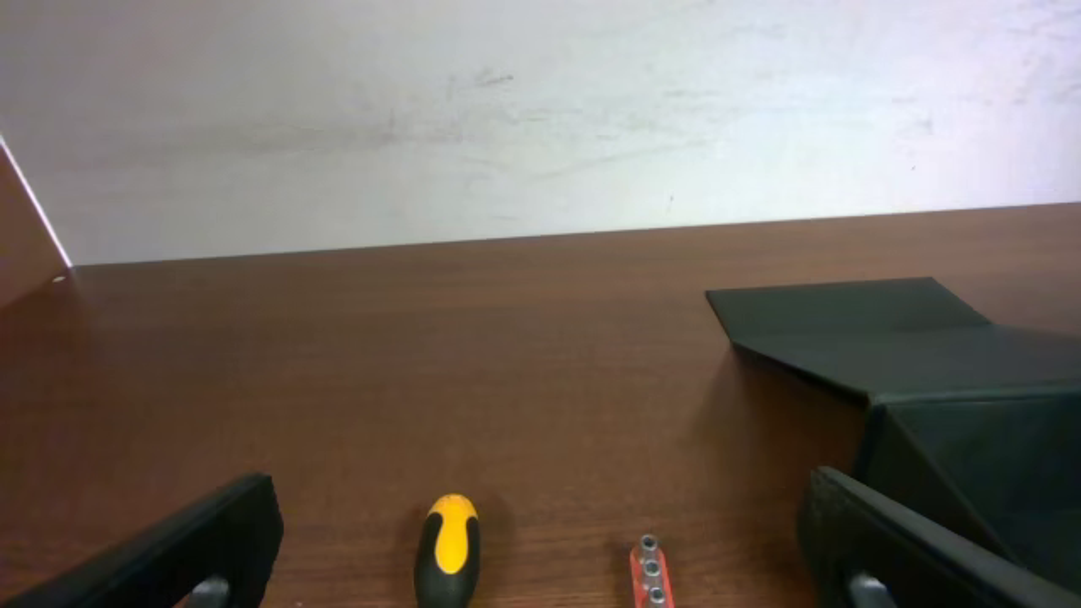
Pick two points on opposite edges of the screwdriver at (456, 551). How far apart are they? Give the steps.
Physical size ≈ 2.7 cm
Opposite edges: (418, 551), (478, 551)
Apparent size = 478 - 418 = 60 px
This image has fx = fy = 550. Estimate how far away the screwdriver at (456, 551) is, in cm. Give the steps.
Distance = focal length · physical size / apparent size = 550 · 2.7 / 60 = 24.8 cm
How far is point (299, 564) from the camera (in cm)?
27.6
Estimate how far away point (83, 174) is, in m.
0.565
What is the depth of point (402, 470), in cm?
32.8
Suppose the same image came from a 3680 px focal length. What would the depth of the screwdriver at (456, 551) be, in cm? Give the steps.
Distance = focal length · physical size / apparent size = 3680 · 2.7 / 60 = 165.6 cm
